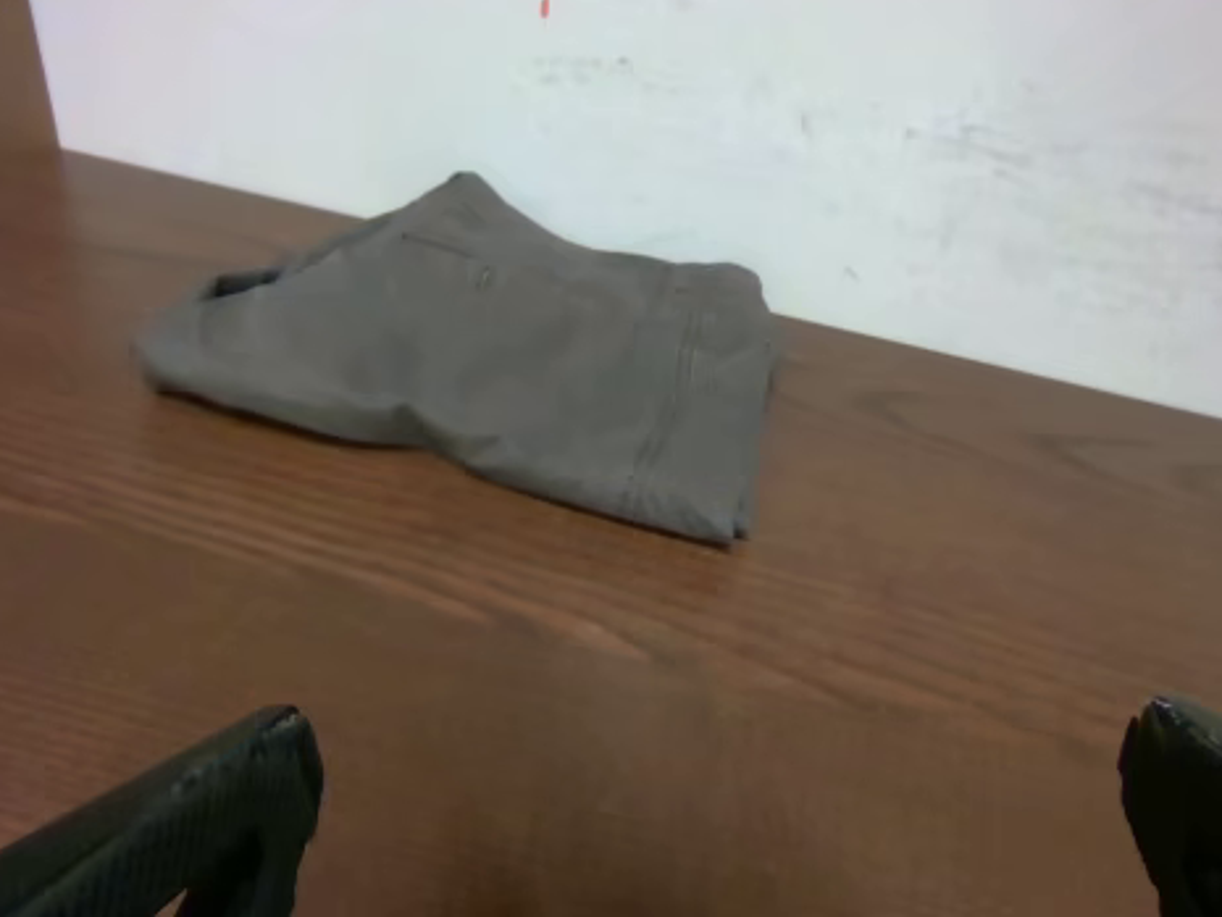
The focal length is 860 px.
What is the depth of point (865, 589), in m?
0.377
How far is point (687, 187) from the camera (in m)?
0.558
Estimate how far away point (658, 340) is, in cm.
45.5
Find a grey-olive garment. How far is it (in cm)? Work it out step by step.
Pixel: (487, 342)
Edge pixels: (270, 268), (763, 408)
Size in pixels = sqrt((763 - 270)**2 + (408 - 268)**2) = 512 px
Real size ~ 27.0 cm
Distance from the camera = focal length * real size / size in pixels = 860 * 27.0 / 512 = 45.4 cm
